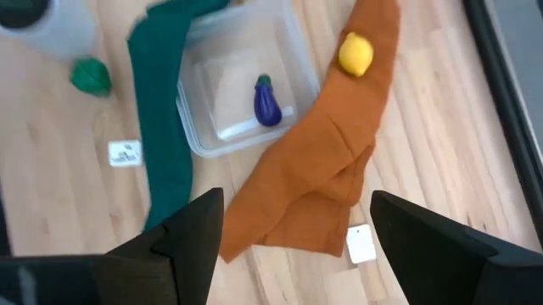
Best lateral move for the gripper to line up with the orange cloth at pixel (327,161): right.
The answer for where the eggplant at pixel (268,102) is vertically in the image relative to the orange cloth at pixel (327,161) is up.
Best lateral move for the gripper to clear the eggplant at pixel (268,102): right.
